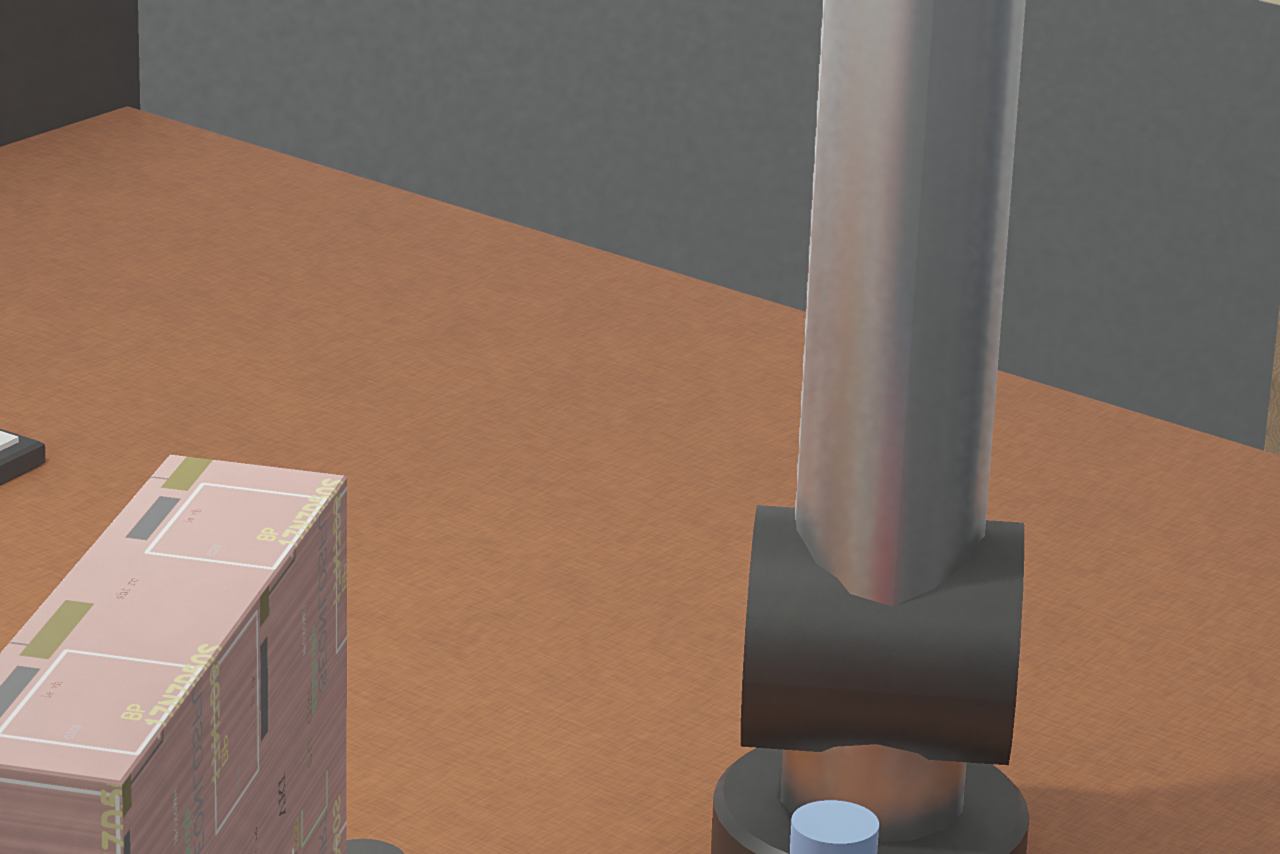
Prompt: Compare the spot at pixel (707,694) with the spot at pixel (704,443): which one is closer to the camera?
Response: the spot at pixel (707,694)

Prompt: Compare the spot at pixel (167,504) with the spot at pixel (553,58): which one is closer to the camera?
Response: the spot at pixel (167,504)

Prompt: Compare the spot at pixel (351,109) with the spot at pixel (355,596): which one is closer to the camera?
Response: the spot at pixel (355,596)

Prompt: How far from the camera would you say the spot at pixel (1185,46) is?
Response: 583 cm

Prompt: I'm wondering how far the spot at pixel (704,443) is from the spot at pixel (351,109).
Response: 352 cm

